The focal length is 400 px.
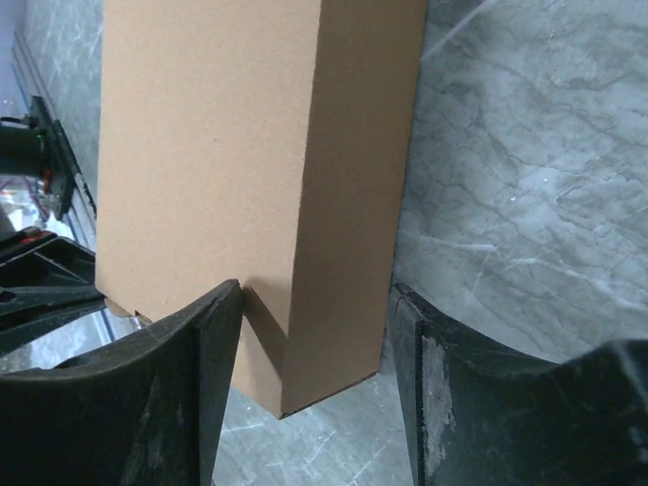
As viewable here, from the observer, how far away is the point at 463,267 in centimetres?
15.7

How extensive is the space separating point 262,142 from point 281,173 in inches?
0.60

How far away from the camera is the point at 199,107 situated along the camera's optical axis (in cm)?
16.4

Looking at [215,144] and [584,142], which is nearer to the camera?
[584,142]

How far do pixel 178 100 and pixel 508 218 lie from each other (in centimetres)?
14.6

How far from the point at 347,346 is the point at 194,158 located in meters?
0.101

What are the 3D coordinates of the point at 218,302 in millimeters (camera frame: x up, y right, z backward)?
(-19, -34, -120)

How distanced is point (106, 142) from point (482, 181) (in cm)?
20.8

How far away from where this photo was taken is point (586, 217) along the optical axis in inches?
5.05

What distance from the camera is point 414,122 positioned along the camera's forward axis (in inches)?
6.64

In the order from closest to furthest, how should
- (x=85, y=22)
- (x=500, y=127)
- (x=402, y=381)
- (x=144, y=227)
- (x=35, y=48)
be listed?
(x=402, y=381) → (x=500, y=127) → (x=144, y=227) → (x=85, y=22) → (x=35, y=48)

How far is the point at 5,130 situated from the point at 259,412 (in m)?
0.486

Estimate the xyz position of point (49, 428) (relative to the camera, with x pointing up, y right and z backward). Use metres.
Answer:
(-0.025, -0.037, -0.051)

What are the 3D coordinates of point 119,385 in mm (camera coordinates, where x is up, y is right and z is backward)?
(-23, -34, -63)

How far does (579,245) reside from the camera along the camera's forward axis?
13.0 cm

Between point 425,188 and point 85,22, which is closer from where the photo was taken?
point 425,188

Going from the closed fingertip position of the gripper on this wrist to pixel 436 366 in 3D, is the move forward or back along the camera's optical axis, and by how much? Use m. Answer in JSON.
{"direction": "back", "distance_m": 0.068}

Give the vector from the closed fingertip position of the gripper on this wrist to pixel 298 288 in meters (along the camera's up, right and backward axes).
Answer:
(0.001, -0.008, 0.016)

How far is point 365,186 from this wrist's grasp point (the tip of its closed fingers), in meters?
0.040

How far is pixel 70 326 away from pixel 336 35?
54.6 cm

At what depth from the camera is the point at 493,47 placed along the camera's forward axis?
0.146 metres

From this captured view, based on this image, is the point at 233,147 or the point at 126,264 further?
the point at 126,264

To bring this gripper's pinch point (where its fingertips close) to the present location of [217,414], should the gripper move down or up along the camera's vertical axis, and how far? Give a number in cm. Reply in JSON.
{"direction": "down", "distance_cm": 3.3}

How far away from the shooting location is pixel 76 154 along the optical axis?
1.548ft

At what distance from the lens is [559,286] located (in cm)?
13.4

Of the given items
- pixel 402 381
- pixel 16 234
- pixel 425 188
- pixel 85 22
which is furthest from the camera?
pixel 85 22

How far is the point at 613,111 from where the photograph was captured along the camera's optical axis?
123 millimetres
